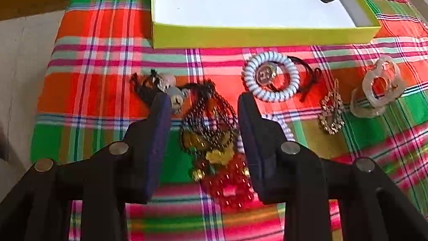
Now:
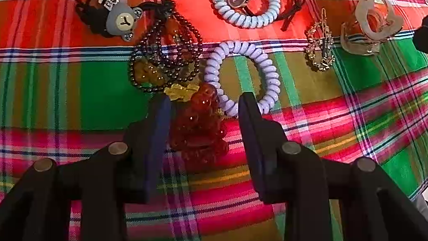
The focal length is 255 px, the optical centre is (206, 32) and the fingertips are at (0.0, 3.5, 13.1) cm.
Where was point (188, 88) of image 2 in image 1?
[225, 153]
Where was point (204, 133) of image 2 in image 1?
[235, 186]
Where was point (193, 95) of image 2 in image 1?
[230, 161]
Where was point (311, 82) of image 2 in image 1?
[322, 144]
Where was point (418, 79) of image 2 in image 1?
[422, 130]
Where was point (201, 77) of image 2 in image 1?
[235, 144]
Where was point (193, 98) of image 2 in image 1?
[230, 163]
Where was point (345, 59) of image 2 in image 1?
[352, 122]
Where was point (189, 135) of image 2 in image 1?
[224, 187]
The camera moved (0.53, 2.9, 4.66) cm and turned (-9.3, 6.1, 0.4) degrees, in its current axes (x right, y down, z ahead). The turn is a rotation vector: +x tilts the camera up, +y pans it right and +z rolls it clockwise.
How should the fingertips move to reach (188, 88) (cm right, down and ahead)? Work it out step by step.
Same point in image 1: (225, 153)
Lens distortion: too large to triangulate
Estimated depth ≈ 13.8 cm
Right of the camera = (x − centre x) × depth / focal length = (188 − 206) × 13.8 / 255 = -1.0 cm
Down from the camera = (y − centre y) × depth / focal length = (88 − 32) × 13.8 / 255 = 3.0 cm
From the fingertips = (right, down, depth) − fingertips = (-1.0, 3.0, 13.8) − (0.0, 3.5, 13.1) = (-1.0, -0.5, 0.7) cm
Would closing now pinch that exact spot? maybe
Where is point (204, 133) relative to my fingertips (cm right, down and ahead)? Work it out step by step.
Same point in image 1: (235, 186)
Lens distortion: too large to triangulate
Estimated depth ≈ 12.5 cm
Right of the camera ≈ -0.1 cm
Down from the camera ≈ 5.2 cm
From the fingertips = (right, down, depth) − fingertips = (-0.1, 5.2, 12.5) − (0.0, 3.5, 13.1) = (-0.1, 1.7, -0.6) cm
Would closing now pinch that exact spot? maybe
